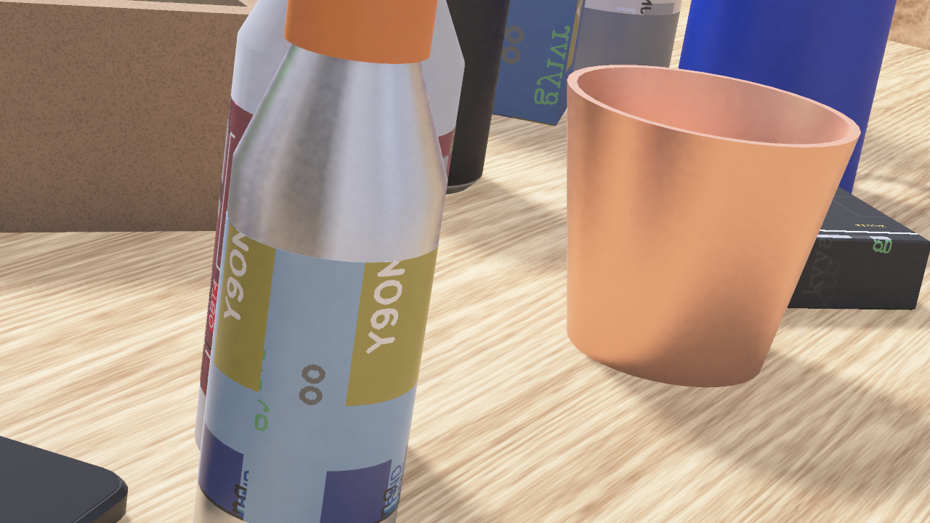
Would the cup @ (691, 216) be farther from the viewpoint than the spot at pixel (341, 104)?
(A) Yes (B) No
(A) Yes
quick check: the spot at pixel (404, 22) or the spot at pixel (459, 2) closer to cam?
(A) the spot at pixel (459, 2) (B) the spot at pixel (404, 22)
(B) the spot at pixel (404, 22)
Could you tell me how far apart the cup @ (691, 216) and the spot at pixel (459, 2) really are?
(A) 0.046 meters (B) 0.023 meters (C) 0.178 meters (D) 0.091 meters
(C) 0.178 meters
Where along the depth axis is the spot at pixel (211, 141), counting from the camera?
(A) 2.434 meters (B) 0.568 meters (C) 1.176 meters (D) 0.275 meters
(B) 0.568 meters
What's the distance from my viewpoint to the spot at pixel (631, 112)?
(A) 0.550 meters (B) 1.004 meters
(A) 0.550 meters
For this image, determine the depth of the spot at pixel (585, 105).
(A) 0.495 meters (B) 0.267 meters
(A) 0.495 meters
